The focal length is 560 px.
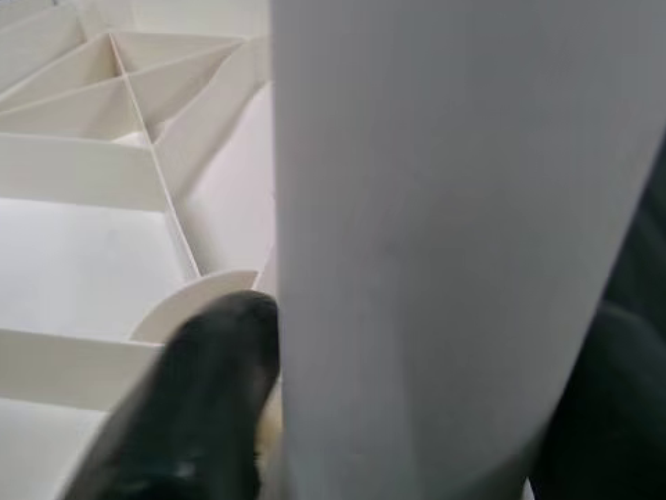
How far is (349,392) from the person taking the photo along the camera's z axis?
0.060m

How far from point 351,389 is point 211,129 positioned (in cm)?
31.0

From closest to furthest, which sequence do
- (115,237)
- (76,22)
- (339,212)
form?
(339,212)
(115,237)
(76,22)

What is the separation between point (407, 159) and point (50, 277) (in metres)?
0.228

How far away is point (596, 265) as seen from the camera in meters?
0.055

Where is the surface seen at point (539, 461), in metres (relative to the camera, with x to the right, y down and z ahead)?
(0.026, 0.026, 0.069)

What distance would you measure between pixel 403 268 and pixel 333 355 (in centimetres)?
1.3

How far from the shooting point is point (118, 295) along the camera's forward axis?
230mm

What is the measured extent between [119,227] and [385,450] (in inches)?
9.30

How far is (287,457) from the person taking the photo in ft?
0.242

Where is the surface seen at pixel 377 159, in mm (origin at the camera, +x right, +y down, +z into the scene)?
(4, -8, 51)

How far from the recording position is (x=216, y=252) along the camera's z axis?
0.255 metres

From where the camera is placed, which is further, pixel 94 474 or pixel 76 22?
pixel 76 22

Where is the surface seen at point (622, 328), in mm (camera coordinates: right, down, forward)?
(35, 9, 66)

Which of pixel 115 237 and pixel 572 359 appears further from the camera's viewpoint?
pixel 115 237

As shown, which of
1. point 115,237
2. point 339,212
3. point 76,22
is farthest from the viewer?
point 76,22

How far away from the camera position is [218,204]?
0.949ft

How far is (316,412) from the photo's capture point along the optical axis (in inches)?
2.54

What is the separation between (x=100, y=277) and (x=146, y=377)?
0.189 metres

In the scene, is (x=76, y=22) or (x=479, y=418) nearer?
(x=479, y=418)

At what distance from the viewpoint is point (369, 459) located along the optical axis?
0.064 meters

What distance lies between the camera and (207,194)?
29.8cm
